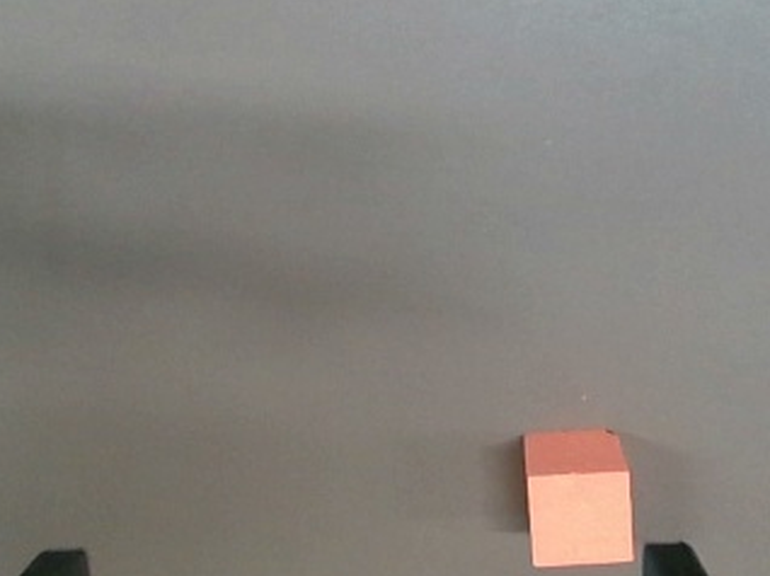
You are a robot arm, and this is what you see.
- Set the gripper width for the orange cube near column 579, row 473: how wide is it?
- 6.1 cm
